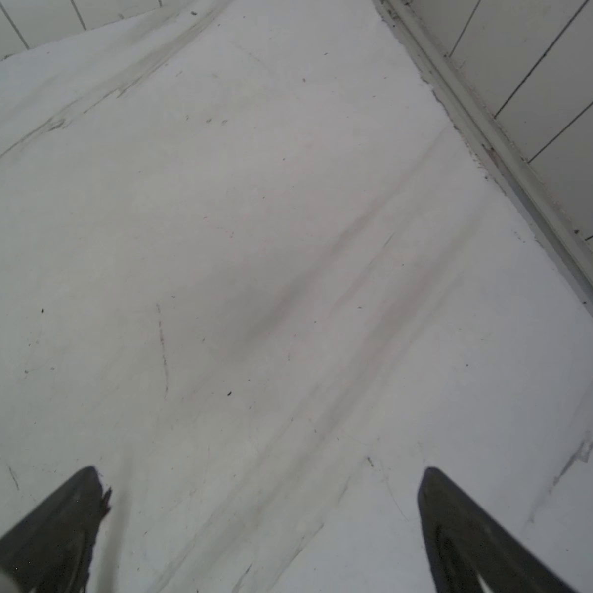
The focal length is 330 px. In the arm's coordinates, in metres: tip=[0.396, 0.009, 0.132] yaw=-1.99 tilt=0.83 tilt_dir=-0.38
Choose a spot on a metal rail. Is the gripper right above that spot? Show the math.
Metal rail: at (570, 246)
Going straight down, the gripper lands at: (269, 457)
Offset right in the image ≈ 0.241 m
Offset up in the image ≈ 0.147 m
Image right, in the arm's axes = (cos(yaw), sin(yaw)) = (cos(-1.99), sin(-1.99)) = (-0.407, -0.913)
Image up, in the arm's axes = (-sin(yaw), cos(yaw)) = (0.913, -0.407)
Move = offset right × image right + offset up × image up = 0.241 × (-0.407, -0.913) + 0.147 × (0.913, -0.407) = (0.036, -0.280) m
Goal = tip + move = (0.396, 0.009) + (0.036, -0.280) = (0.432, -0.271) m
Length of the move = √(0.036² + (-0.280)²) = 0.282 m
Lined up (within 0.02 m)? 0.282 ≥ 0.02, so no
